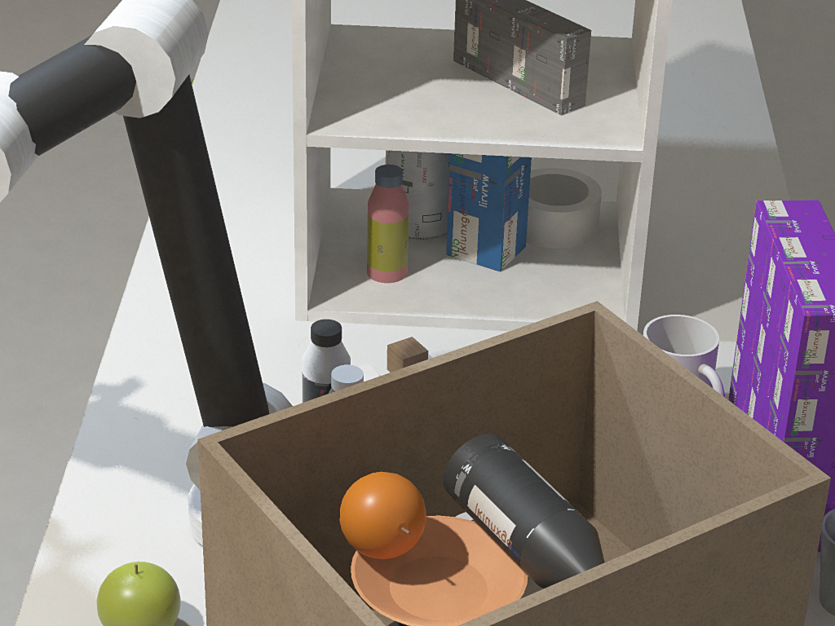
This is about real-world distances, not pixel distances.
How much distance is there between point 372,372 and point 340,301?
146mm

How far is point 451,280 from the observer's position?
2110 millimetres

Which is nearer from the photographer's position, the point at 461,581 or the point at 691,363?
the point at 461,581

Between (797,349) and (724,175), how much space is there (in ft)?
2.481

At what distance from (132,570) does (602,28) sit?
137.4cm

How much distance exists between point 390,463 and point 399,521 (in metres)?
0.144

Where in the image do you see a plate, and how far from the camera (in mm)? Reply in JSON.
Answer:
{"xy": [441, 576], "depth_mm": 1535}

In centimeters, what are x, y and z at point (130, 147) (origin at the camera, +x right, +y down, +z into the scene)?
(-61.2, -35.2, 404.3)

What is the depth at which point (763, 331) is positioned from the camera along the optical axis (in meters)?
1.749

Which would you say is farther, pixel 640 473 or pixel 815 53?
pixel 815 53

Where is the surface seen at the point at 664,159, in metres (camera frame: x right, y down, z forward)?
(0.312, -0.194, 2.391)

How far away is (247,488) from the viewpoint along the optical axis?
57.38 inches

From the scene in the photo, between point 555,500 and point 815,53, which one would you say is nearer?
point 555,500

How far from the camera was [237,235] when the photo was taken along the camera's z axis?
2.206 meters

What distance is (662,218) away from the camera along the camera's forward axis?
89.22 inches

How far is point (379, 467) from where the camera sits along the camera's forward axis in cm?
162.5

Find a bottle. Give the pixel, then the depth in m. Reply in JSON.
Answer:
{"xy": [521, 511], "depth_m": 1.491}

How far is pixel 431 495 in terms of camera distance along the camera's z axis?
5.512 ft

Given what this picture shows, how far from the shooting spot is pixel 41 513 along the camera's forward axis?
3.009 metres
